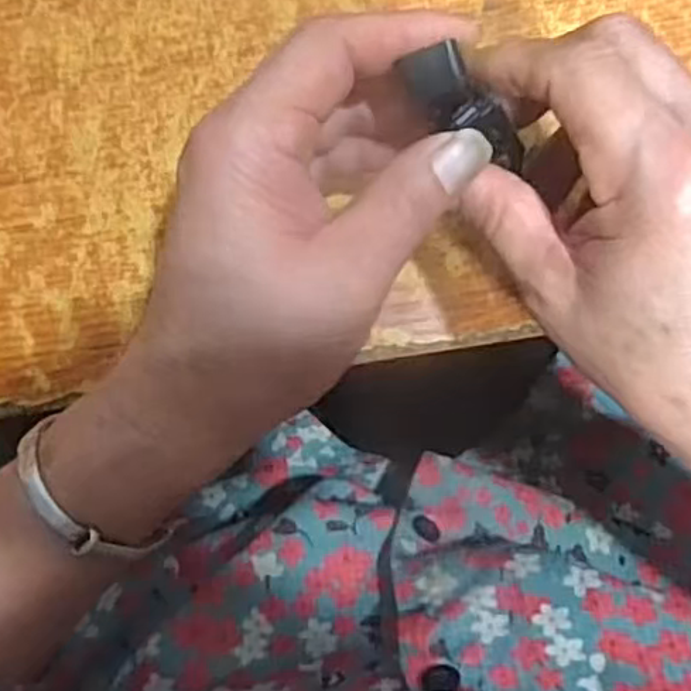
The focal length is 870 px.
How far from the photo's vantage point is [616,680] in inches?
10.85

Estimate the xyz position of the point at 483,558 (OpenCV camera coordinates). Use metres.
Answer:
(0.050, 0.076, 0.325)

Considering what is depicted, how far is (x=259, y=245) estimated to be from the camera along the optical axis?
0.749 feet

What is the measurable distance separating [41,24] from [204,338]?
0.622 ft

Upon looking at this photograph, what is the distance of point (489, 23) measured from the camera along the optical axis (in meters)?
0.34

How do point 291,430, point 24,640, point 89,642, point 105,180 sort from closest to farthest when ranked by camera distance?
1. point 24,640
2. point 105,180
3. point 89,642
4. point 291,430

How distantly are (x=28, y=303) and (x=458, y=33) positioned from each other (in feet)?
0.64

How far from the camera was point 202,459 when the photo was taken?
0.794 ft

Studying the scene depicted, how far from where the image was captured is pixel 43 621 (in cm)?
25.9

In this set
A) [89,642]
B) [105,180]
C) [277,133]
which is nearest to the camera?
[277,133]

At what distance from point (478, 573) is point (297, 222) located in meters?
0.16

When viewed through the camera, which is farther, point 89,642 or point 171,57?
point 89,642

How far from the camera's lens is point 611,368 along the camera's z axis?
245 millimetres

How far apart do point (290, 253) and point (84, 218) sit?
14.1 centimetres

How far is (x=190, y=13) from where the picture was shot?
13.33 inches

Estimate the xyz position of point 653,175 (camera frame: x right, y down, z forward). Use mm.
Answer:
(77, -43, 217)

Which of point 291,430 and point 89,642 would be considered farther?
point 291,430

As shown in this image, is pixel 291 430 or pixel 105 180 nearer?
pixel 105 180

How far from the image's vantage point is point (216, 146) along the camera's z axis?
22.6cm

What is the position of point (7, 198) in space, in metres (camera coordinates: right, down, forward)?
(-0.134, -0.059, 0.339)

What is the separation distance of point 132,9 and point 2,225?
101 millimetres

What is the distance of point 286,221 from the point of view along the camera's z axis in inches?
9.07

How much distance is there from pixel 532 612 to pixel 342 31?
0.651 ft
